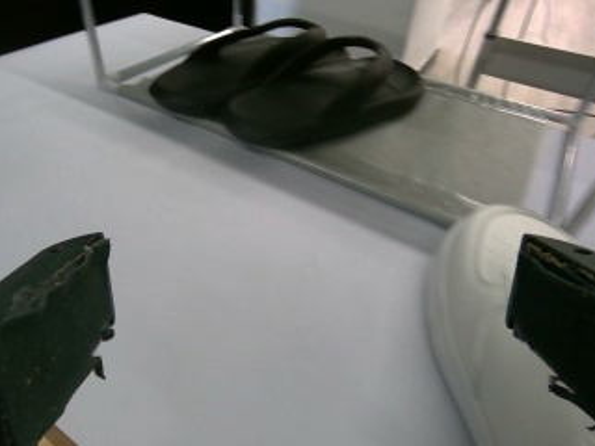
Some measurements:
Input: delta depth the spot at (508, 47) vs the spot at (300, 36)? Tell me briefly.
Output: It's 109.1 cm farther away.
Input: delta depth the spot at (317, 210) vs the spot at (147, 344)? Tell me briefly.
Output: It's 10.0 cm farther away.
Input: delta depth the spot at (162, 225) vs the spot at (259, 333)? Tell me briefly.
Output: It's 5.9 cm farther away.
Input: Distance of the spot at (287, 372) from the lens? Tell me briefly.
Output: It's about 22.6 cm away.
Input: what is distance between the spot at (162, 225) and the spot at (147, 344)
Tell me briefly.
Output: Straight line: 10.0 cm.
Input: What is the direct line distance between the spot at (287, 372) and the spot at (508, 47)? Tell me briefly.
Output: Somewhere around 169.2 cm.
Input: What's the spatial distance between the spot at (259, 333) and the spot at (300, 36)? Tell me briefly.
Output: About 33.8 cm apart.
